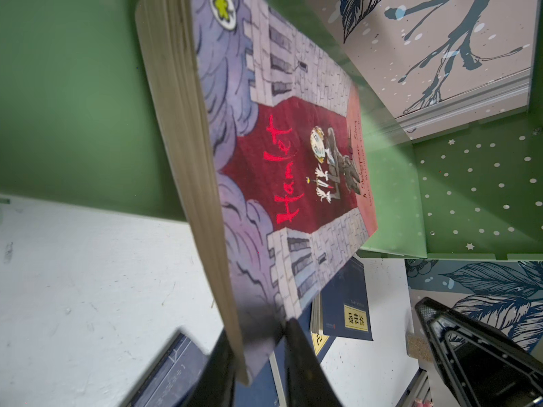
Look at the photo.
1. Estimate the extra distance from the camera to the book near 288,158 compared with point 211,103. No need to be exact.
Looks like 39 mm.
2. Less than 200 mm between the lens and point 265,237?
yes
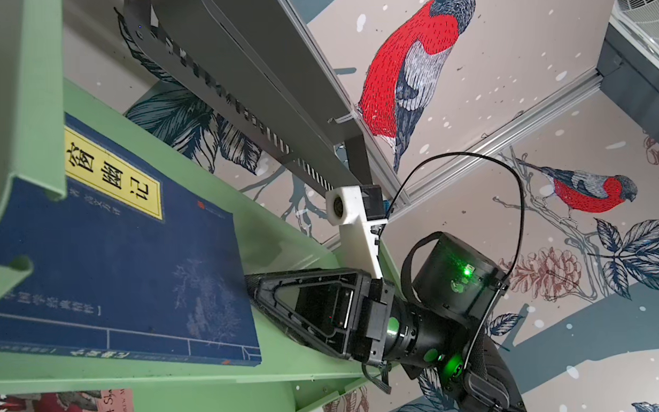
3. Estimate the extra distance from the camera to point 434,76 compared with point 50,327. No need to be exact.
Looks like 531 mm.
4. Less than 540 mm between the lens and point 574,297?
no
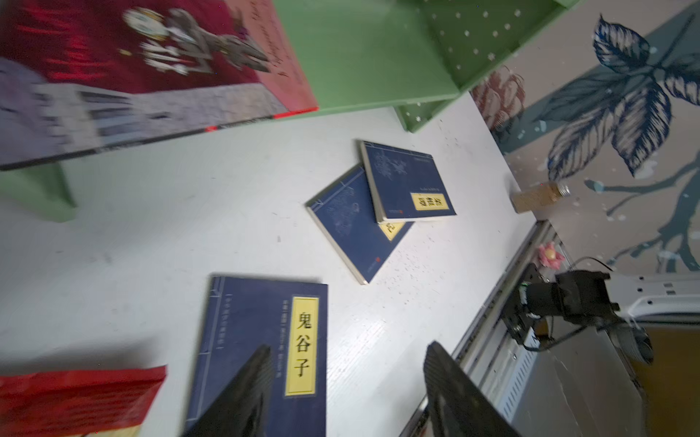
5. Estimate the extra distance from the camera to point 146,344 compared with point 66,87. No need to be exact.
Looks like 86 mm.
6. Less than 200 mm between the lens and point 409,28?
no
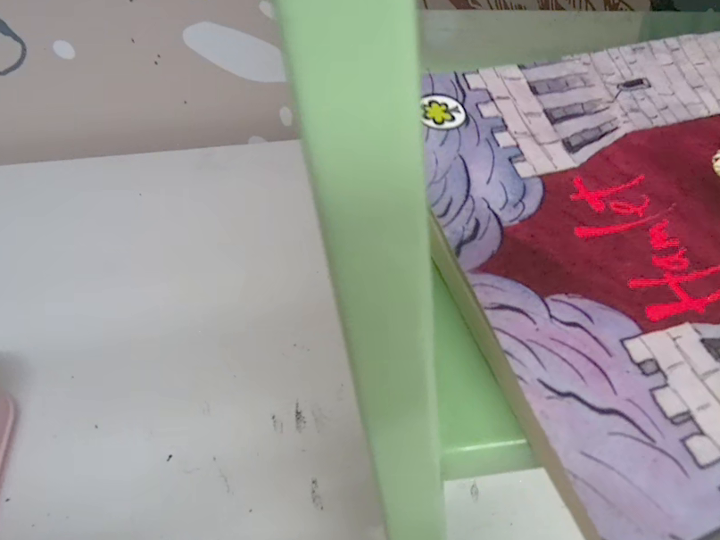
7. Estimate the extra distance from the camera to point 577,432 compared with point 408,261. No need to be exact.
Looks like 20 mm.
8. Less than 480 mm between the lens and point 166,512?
yes
